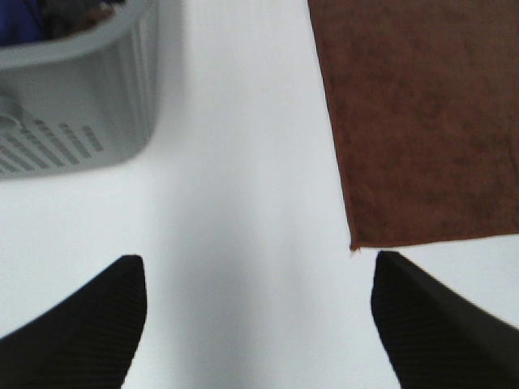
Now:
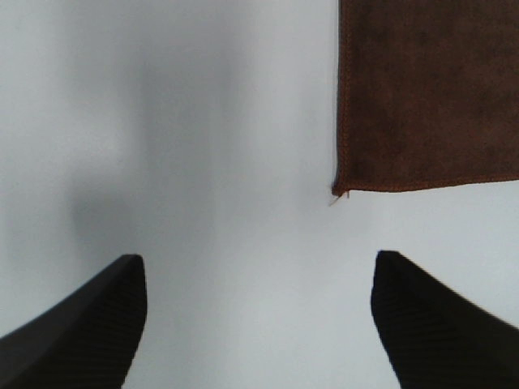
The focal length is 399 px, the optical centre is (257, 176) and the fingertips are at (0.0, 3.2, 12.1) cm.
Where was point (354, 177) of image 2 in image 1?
[361, 240]
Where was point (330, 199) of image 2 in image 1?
[349, 254]
